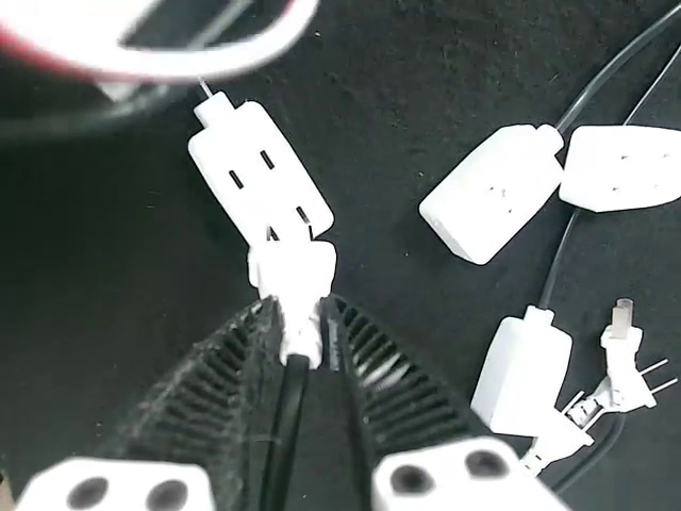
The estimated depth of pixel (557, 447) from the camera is 9.2 inches.
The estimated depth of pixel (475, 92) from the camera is 7.2 inches.
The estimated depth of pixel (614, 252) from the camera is 8.6 inches.
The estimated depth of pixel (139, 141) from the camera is 6.4 inches.
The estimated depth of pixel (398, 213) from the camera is 7.5 inches.
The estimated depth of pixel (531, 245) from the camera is 8.2 inches.
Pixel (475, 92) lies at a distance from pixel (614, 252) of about 4.0 inches.
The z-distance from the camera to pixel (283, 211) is 6.4 inches.
